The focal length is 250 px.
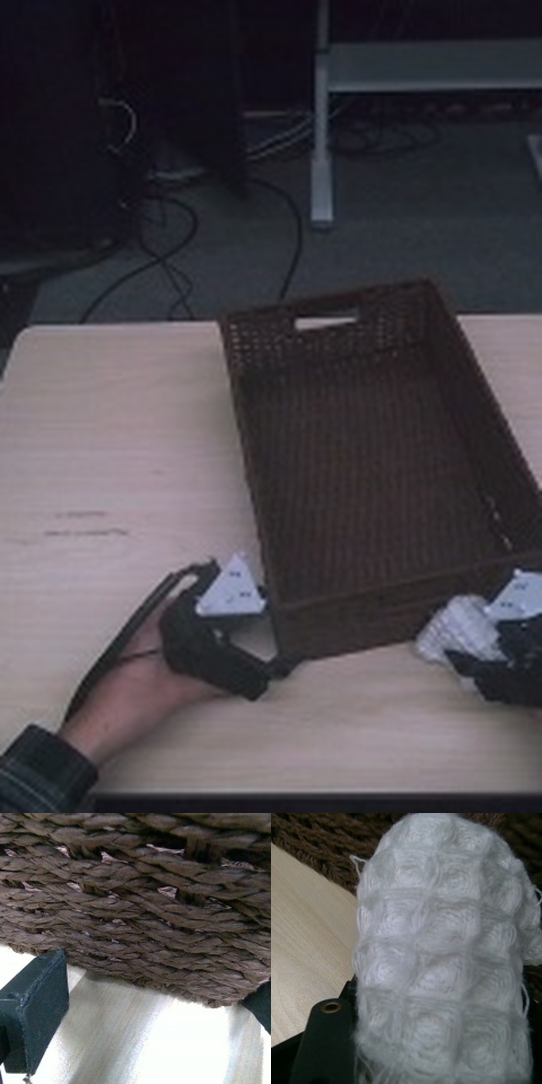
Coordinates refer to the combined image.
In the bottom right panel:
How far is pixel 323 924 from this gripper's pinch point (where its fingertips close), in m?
0.069

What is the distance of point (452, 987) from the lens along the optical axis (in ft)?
0.201

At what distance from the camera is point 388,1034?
61 mm

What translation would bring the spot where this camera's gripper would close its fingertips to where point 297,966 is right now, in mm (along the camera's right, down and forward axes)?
(-68, 4, 21)

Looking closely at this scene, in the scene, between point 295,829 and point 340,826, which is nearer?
point 340,826

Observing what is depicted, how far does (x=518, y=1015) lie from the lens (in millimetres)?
66

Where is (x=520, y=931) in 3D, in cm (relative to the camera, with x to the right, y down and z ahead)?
(3.4, -0.5, 7.4)

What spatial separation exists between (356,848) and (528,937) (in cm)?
8.2

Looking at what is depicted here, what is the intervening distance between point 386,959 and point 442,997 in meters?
0.018

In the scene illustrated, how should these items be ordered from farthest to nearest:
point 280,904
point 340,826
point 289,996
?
point 280,904
point 289,996
point 340,826

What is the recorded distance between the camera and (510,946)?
68 millimetres

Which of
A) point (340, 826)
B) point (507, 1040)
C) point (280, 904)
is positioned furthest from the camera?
point (280, 904)

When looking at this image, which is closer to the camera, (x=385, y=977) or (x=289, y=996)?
(x=385, y=977)

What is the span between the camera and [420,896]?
0.068 meters

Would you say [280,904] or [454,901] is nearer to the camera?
[454,901]

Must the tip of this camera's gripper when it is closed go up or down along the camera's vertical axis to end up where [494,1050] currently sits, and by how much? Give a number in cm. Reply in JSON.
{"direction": "down", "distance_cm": 1.8}

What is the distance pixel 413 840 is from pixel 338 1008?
0.054 m

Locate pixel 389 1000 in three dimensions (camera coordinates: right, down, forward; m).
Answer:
(-0.005, 0.014, 0.063)

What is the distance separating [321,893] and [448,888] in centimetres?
10.9

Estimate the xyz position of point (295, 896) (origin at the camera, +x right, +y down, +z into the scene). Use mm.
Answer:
(-69, -33, 152)

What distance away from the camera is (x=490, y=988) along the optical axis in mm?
63

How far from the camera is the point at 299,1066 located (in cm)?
5.3

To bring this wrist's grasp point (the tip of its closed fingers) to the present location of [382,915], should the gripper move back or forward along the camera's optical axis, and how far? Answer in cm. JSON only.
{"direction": "back", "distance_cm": 4.3}

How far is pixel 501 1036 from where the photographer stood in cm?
6.0

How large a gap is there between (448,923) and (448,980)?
1.5cm

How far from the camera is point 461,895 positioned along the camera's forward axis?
6.7 cm

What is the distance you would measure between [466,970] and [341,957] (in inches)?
3.53
